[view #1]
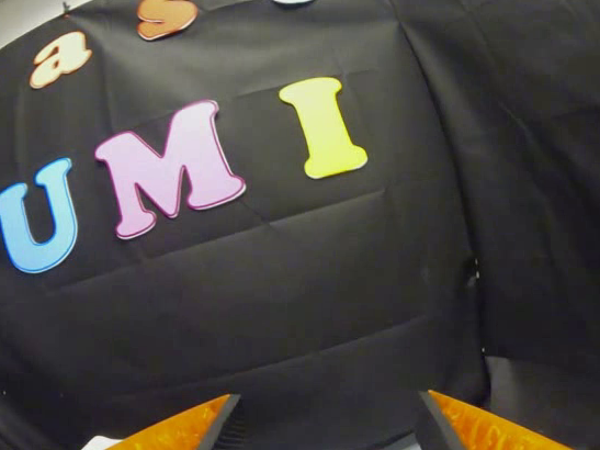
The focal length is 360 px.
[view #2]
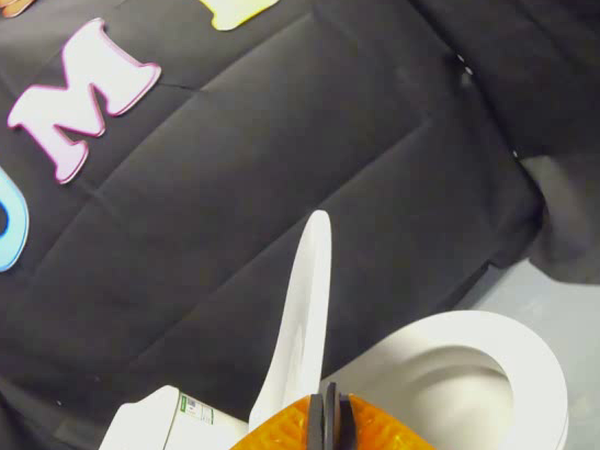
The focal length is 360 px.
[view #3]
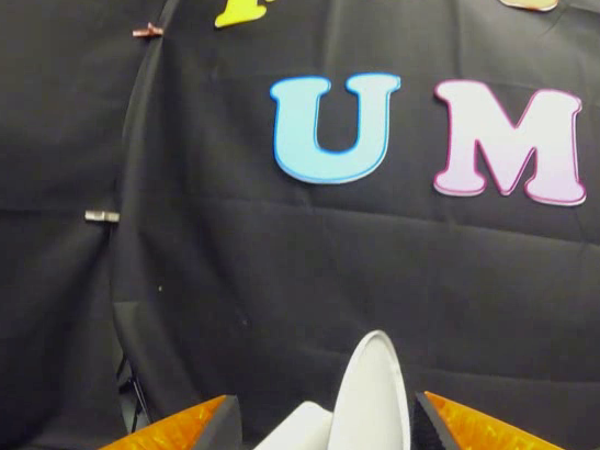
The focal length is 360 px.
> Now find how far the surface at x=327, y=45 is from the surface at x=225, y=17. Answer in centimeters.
43.2 centimeters
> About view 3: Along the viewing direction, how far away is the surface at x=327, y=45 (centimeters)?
Looks like 85.4 centimeters.
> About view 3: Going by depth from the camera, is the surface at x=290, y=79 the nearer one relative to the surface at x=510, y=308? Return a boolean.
False
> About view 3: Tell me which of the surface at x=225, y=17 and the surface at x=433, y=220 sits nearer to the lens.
The surface at x=433, y=220 is the nearer one.
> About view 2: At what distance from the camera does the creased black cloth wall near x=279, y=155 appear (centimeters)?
Its depth is about 66.0 centimeters.
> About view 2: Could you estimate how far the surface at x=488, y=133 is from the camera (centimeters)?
Around 69.8 centimeters.
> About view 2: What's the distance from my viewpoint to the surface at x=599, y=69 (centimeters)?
That's 40.0 centimeters.
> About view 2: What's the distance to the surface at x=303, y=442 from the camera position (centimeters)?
It's about 9.3 centimeters away.
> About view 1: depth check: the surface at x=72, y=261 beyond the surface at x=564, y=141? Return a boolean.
True
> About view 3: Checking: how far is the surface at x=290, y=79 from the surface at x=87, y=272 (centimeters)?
~82.2 centimeters
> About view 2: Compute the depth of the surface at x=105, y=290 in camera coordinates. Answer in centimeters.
The surface at x=105, y=290 sits about 72.0 centimeters away.
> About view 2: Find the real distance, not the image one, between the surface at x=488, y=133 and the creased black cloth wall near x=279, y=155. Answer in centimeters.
roughly 46.2 centimeters
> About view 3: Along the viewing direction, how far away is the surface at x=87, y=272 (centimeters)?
89.7 centimeters, roughly.
